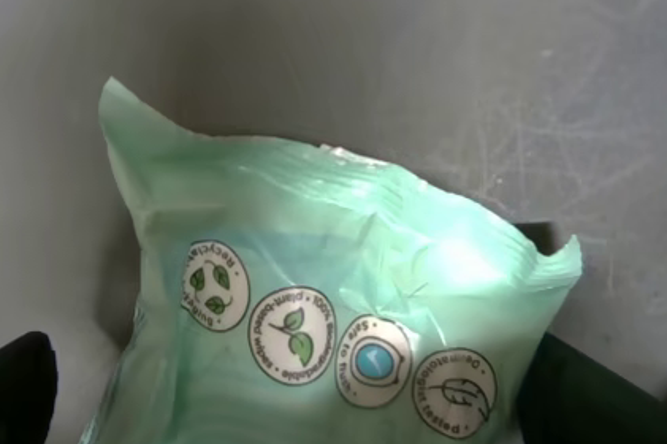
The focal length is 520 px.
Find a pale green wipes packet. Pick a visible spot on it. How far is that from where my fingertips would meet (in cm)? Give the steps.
Where the fingertips would meet: at (276, 363), depth ≈ 9.5 cm
Pale green wipes packet: at (325, 308), depth ≈ 8.7 cm
Ahead = object depth - fingertip depth = 8.7 - 9.5 = -0.8 cm
Right of the fingertips ≈ 0.8 cm
Down from the fingertips ≈ -1.2 cm
Distance = sqrt(ahead^2 + right^2 + down^2) = sqrt((-0.8)^2 + 0.8^2 + (-1.2)^2) = 1.6 cm
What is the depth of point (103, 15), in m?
0.109
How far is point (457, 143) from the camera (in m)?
0.100
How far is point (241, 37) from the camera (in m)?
0.105
